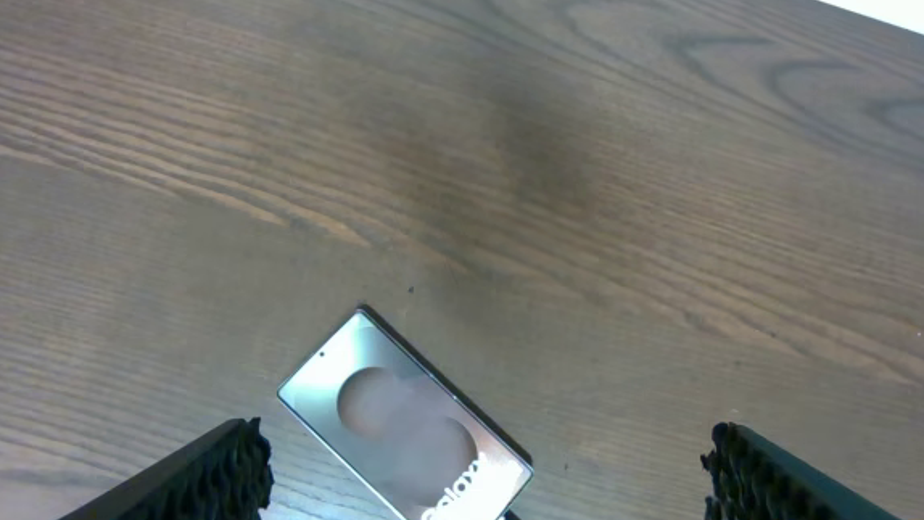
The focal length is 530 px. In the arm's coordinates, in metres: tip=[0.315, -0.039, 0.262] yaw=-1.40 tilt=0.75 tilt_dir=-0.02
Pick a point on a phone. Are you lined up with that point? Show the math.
Phone: pixel (375, 403)
Spot straight below the gripper: (427, 424)
Gap right in the image ~ -0.034 m
Gap up in the image ~ 0.014 m
Image right, in the arm's axes = (cos(yaw), sin(yaw)) = (cos(-1.40), sin(-1.40)) = (0.170, -0.985)
Image up, in the arm's axes = (-sin(yaw), cos(yaw)) = (0.985, 0.170)
Move = gap right * image right + gap up * image up = -0.034 * (0.170, -0.985) + 0.014 * (0.985, 0.170) = (0.008, 0.036) m
New position = tip + move = (0.315, -0.039) + (0.008, 0.036) = (0.323, -0.003) m
Length of the move = sqrt(0.008**2 + 0.036**2) = 0.037 m
Lined up (within 0.02 m)? 0.037 >= 0.02, so no
